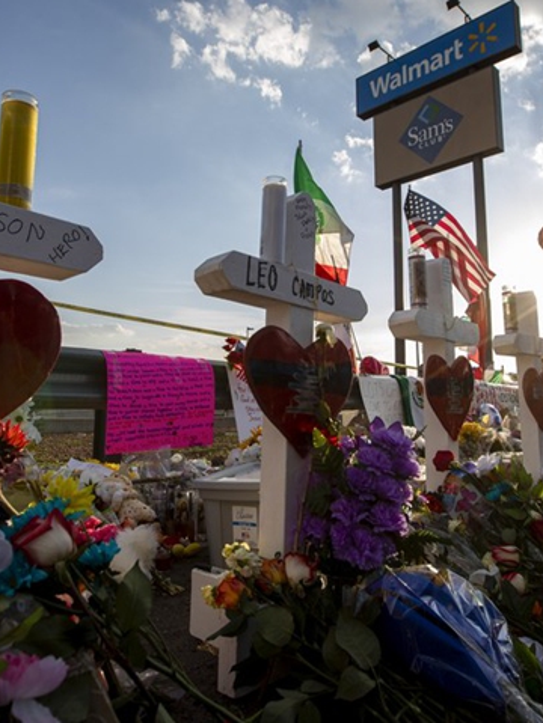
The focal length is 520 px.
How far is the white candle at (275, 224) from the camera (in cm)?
182.2
